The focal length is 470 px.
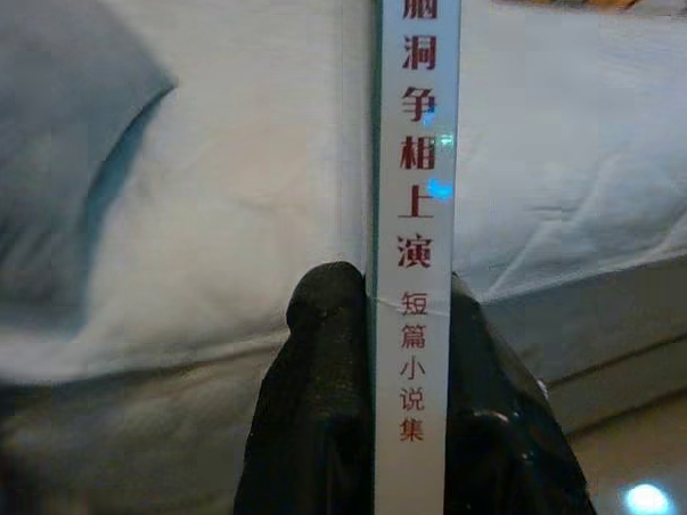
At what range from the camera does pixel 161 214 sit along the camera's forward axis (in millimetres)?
426

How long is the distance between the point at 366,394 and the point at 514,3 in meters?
0.975

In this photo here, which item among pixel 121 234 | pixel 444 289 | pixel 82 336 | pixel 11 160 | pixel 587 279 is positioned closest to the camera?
pixel 444 289

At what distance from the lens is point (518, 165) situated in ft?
1.616

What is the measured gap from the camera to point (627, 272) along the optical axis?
1.684 ft

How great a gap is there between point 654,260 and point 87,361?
0.573 m

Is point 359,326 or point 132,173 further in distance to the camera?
point 132,173

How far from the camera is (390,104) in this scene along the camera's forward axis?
63 millimetres

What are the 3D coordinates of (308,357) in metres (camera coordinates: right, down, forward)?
(-0.005, 0.015, 0.068)

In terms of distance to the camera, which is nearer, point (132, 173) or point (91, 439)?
point (91, 439)

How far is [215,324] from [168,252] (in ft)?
0.245

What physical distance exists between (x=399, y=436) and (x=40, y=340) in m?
0.352

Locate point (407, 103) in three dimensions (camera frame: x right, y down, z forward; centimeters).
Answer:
(0.9, -2.1, 6.3)

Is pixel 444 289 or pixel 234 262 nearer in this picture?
pixel 444 289

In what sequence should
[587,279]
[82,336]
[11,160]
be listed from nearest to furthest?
[11,160] < [82,336] < [587,279]

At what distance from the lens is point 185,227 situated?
0.416 m

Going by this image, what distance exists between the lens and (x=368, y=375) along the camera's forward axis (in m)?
0.066

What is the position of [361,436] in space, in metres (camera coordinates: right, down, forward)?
(0.002, 0.023, 0.059)

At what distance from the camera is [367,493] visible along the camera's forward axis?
6.1cm

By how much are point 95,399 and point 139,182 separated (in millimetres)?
210

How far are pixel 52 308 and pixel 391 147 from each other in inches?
13.73

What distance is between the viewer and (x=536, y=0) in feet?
2.609

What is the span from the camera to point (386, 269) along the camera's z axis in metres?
0.063
